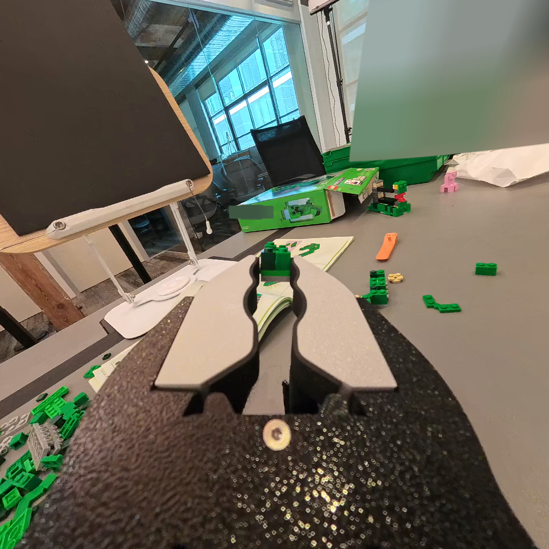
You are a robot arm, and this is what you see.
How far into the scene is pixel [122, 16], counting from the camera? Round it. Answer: 119 inches
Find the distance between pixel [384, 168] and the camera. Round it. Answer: 24 inches
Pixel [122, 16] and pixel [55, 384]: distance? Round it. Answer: 188 inches
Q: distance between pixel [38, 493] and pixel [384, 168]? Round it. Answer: 30 inches
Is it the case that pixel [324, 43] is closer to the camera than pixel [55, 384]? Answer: No
